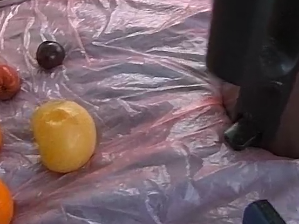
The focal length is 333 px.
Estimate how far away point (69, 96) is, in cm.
28.6
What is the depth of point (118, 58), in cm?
31.0
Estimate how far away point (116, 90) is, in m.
0.282
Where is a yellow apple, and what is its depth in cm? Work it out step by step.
Location: (64, 136)
Endpoints: (54, 100), (76, 170)
Apparent size = sqrt((76 - 54)^2 + (170 - 100)^2) = 73 px
Actual size: about 5.2 cm
Distance = focal length * actual size / apparent size = 333 * 5.2 / 73 = 23.7 cm
